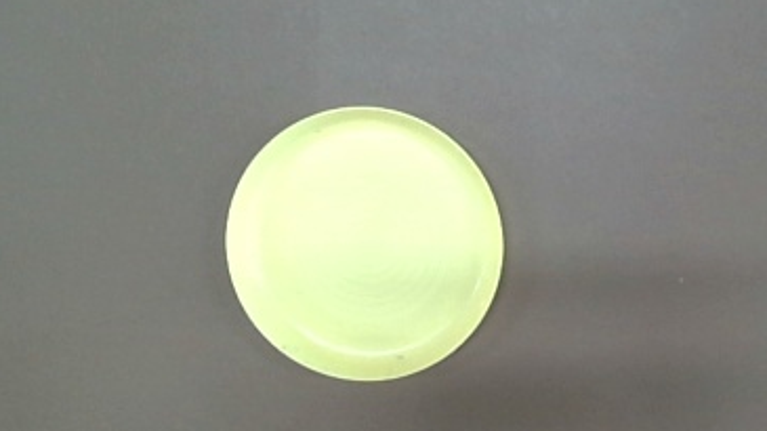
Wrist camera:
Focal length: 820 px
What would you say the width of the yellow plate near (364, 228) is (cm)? Somewhere near 18.9 cm.
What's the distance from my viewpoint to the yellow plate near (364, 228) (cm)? 56.0 cm, roughly.
